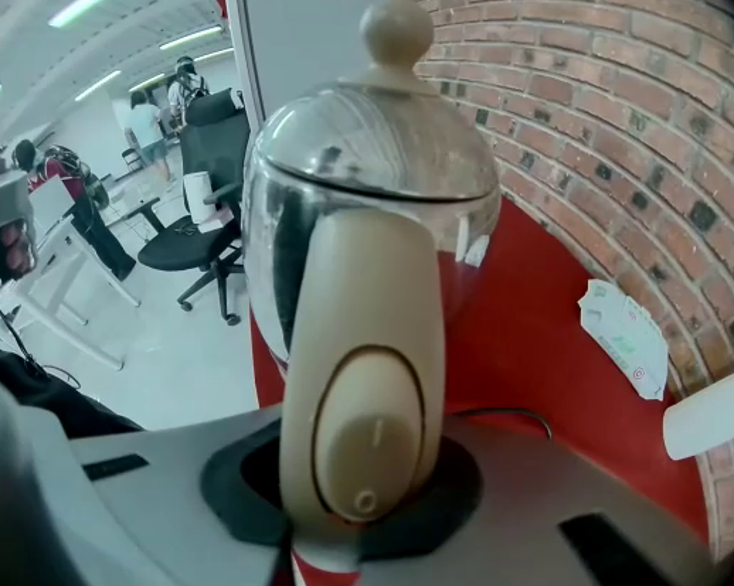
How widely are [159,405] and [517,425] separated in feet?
4.50

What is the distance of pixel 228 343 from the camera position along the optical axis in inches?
37.23

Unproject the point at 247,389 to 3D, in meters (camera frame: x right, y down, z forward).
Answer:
(-0.532, 0.444, 0.822)

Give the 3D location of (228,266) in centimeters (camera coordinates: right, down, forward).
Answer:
(-81.0, -15.8, 109.8)

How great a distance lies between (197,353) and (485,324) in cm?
124.7

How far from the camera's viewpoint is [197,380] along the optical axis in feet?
2.67

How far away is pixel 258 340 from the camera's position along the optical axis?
0.744ft

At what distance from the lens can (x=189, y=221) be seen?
34.82 inches

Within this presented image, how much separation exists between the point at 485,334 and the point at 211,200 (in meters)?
0.93

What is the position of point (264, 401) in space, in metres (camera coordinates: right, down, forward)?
(-0.101, 0.110, 0.185)

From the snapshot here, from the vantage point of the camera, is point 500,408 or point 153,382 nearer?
point 500,408

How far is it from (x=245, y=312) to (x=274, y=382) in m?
1.03

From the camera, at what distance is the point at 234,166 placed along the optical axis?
931mm

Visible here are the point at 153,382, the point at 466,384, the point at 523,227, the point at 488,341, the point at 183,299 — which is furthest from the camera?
the point at 183,299

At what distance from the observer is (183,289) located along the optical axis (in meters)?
1.13

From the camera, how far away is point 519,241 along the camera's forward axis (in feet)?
1.26

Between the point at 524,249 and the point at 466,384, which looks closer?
the point at 466,384

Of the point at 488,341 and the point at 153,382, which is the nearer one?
the point at 488,341

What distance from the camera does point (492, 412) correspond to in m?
0.18

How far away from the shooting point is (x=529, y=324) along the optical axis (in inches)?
10.35

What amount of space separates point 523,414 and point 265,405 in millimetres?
267

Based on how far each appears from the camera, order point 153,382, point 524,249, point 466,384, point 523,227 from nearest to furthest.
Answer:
1. point 466,384
2. point 524,249
3. point 523,227
4. point 153,382

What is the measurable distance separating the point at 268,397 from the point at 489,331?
270mm
